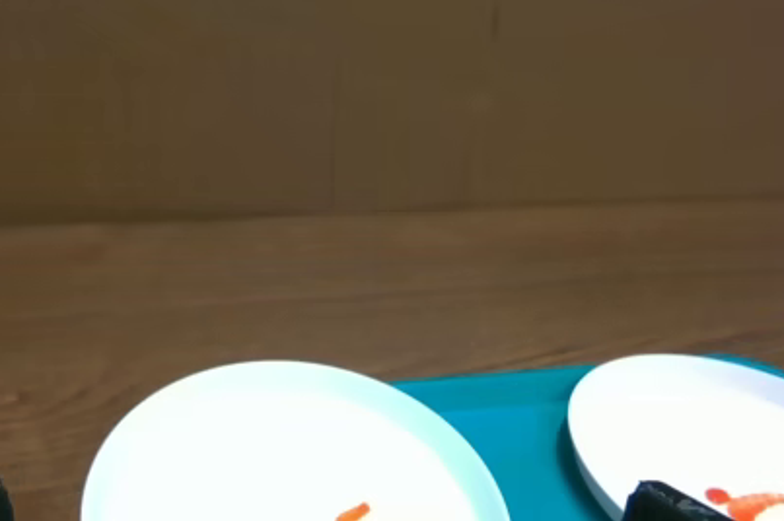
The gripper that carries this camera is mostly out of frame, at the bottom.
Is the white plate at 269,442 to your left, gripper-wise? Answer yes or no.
yes
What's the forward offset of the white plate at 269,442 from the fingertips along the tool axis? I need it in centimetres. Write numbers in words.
nineteen centimetres
